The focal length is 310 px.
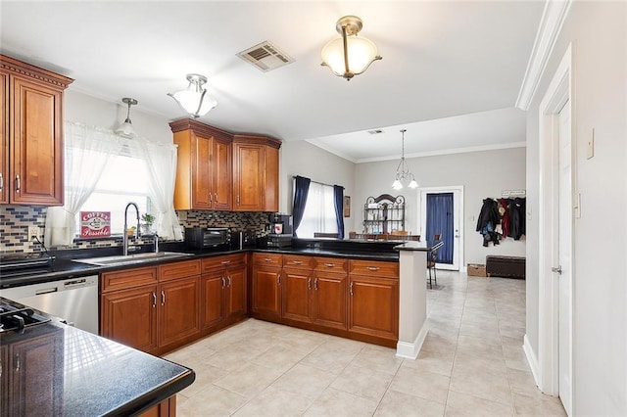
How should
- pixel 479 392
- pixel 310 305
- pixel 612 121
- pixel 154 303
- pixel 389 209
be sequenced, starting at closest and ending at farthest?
pixel 612 121
pixel 479 392
pixel 154 303
pixel 310 305
pixel 389 209

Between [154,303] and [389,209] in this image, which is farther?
[389,209]

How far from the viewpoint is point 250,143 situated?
424 centimetres

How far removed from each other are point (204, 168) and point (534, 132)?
3.41 meters

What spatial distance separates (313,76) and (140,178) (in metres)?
2.21

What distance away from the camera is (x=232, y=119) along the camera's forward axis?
12.1 ft

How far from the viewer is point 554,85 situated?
6.44 ft

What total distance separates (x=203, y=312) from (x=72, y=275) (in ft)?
4.32

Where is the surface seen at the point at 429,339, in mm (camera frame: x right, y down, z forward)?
(1218, 1373, 3271)

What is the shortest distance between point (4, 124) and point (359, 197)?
690 cm

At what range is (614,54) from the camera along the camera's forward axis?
1113 millimetres

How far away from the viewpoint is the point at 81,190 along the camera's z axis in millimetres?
2855

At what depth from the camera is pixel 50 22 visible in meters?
1.87

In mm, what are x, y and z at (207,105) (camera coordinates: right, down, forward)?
(-900, -875, 2639)

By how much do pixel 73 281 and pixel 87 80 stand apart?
1.69 meters

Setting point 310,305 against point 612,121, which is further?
point 310,305

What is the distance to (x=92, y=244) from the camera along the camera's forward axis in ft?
9.75

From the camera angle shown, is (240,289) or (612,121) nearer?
(612,121)

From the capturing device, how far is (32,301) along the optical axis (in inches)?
80.4

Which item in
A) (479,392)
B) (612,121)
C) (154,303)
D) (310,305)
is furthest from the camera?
(310,305)

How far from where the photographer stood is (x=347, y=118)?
367 cm

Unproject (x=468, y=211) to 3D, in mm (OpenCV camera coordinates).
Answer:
(3454, 76, 6934)

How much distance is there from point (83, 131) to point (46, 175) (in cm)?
68
